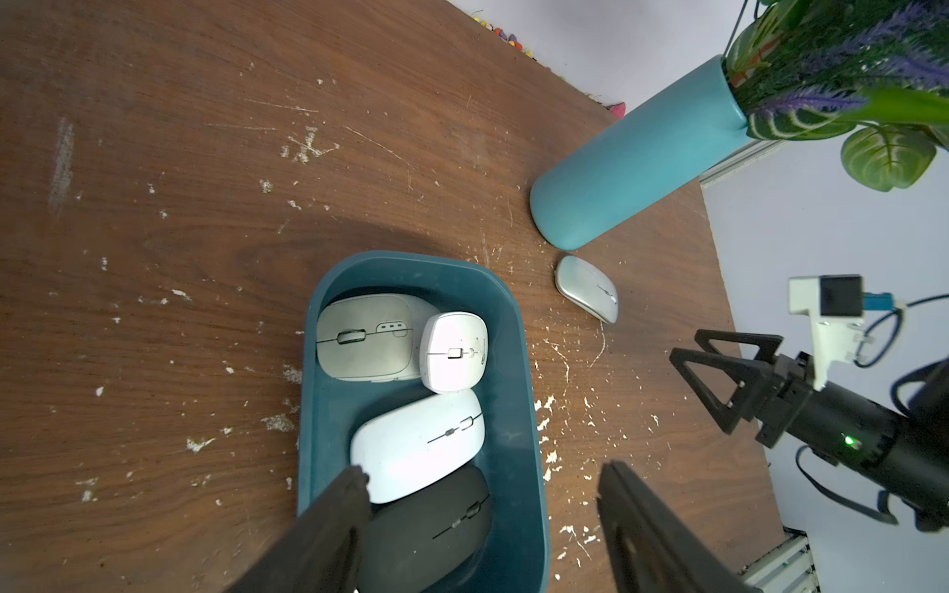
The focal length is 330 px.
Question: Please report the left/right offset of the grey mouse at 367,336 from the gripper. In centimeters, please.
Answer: Roughly 7.8 cm left for the grey mouse at 367,336.

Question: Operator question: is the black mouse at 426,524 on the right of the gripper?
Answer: no

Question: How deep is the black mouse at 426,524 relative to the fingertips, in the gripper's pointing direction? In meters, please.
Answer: Estimated 0.078 m.

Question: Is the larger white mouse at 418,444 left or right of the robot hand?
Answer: Left, judging by the image.

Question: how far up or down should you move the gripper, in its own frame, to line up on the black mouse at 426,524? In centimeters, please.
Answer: The up/down move of the end effector in its own frame that lines it up with the black mouse at 426,524 is 15.4 cm down.

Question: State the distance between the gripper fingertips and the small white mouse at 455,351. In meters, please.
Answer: Estimated at 0.149 m.

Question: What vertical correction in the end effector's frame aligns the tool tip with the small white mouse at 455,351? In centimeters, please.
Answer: The TCP, moving up or down in the end effector's frame to center on the small white mouse at 455,351, needs to go 5.8 cm down.

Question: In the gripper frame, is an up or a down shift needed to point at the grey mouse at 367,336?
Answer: In the gripper frame, the vertical direction toward the grey mouse at 367,336 is down.

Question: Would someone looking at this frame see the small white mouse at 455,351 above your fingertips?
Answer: Yes.

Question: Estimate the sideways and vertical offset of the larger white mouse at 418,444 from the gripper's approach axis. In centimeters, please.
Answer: In the end effector's frame, pointing the fingers straight at the larger white mouse at 418,444 calls for a shift of 4.3 cm left and 11.1 cm down.

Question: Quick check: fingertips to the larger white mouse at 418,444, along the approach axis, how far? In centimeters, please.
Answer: Approximately 10.6 cm.

